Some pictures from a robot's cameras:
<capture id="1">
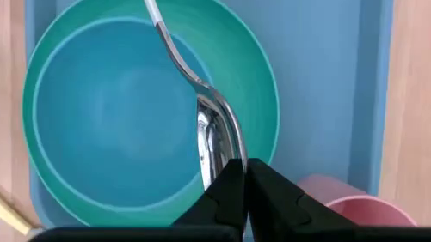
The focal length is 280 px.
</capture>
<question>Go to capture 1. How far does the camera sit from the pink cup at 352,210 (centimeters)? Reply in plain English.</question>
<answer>The pink cup at 352,210 has a depth from the camera of 21.8 cm.</answer>
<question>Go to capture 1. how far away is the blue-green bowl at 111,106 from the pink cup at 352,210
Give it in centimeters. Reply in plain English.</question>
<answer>Between the pink cup at 352,210 and the blue-green bowl at 111,106, the distance is 23.6 cm.</answer>
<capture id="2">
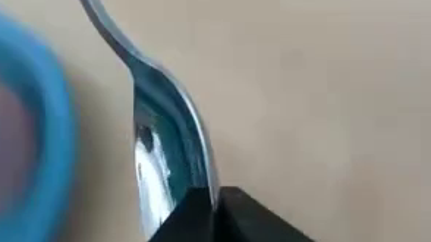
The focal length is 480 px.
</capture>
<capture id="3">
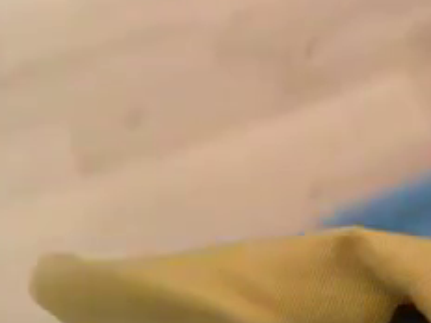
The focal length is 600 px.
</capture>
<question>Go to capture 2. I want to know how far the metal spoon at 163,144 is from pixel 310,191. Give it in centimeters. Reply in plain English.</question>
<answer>From the metal spoon at 163,144 to pixel 310,191 it is 5.1 cm.</answer>
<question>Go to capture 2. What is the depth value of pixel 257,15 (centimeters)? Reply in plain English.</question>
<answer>Seen from the camera, pixel 257,15 lies at a depth of 17.2 cm.</answer>
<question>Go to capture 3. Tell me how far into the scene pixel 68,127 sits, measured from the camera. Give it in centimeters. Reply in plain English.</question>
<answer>The photo places pixel 68,127 at a depth of 39.3 cm.</answer>
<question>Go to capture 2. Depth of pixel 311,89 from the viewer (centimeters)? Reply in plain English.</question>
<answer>The distance between the lens and pixel 311,89 is 15.6 cm.</answer>
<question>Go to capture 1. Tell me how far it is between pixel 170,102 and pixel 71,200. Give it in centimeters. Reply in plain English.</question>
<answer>Measured point to point, pixel 170,102 and pixel 71,200 are 12.8 cm apart.</answer>
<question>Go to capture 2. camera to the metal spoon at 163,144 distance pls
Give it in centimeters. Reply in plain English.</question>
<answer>As far as I can tell, the metal spoon at 163,144 is 11.7 cm from the camera.</answer>
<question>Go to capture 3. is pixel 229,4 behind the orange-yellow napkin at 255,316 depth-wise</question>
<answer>yep</answer>
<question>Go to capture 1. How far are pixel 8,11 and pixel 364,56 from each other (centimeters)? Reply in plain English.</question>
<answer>As the crow flies, pixel 8,11 to pixel 364,56 is 38.9 cm.</answer>
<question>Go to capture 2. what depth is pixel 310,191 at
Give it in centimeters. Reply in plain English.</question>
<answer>Pixel 310,191 sits 14.4 cm from the camera.</answer>
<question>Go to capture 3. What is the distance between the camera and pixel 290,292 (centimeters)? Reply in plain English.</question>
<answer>In camera coordinates, pixel 290,292 has a depth of 12.8 cm.</answer>
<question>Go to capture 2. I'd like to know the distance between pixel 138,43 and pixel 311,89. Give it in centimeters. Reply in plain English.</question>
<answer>Pixel 311,89 lies at a distance from pixel 138,43 of about 7.1 cm.</answer>
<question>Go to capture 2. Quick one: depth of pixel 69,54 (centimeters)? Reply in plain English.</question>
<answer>Pixel 69,54 sits 19.6 cm from the camera.</answer>
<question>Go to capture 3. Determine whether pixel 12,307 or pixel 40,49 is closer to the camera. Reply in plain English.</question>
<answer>From the camera's viewpoint, the closer of pixel 12,307 and pixel 40,49 is pixel 12,307.</answer>
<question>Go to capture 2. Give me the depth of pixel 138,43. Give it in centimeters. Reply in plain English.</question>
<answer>The distance between the lens and pixel 138,43 is 18.6 cm.</answer>
